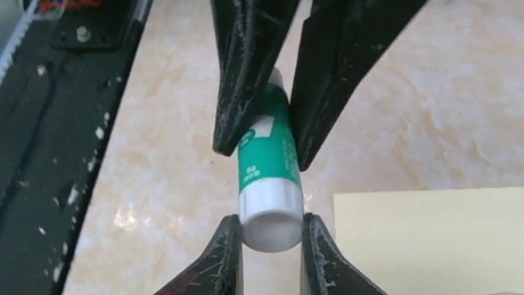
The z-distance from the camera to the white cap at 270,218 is 0.135 m.
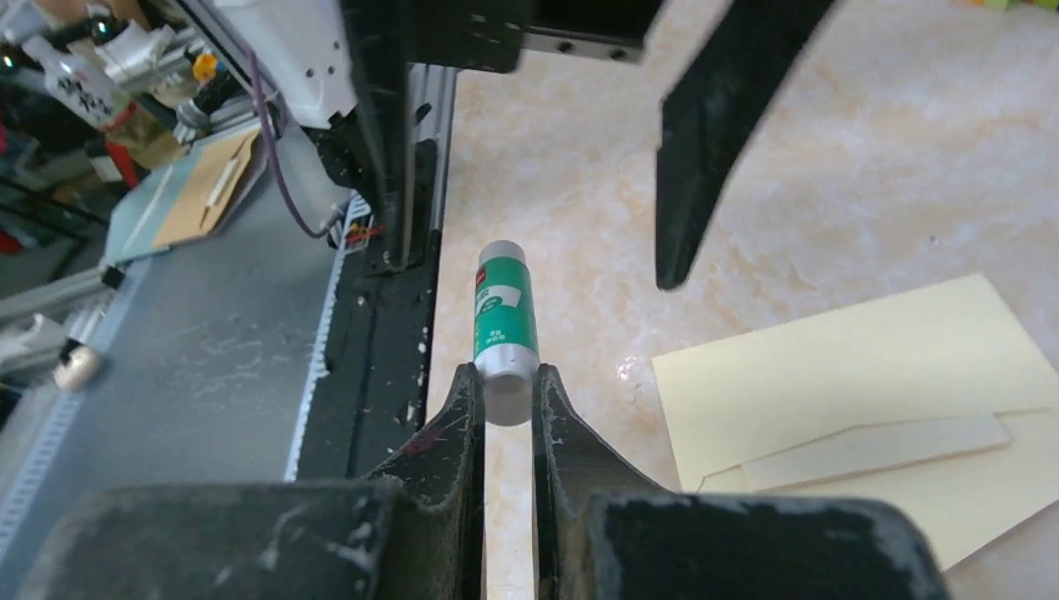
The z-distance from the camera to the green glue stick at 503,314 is 0.159 m.
